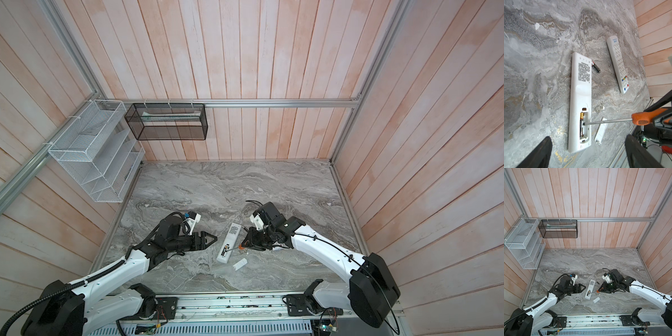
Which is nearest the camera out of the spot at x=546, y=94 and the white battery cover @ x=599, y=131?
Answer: The spot at x=546, y=94.
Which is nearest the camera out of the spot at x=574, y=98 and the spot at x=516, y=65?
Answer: The spot at x=516, y=65.
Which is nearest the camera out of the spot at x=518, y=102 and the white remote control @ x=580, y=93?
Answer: The spot at x=518, y=102.
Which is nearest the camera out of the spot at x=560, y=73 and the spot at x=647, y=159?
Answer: The spot at x=647, y=159.
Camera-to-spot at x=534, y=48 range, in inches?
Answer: 6.1 inches.
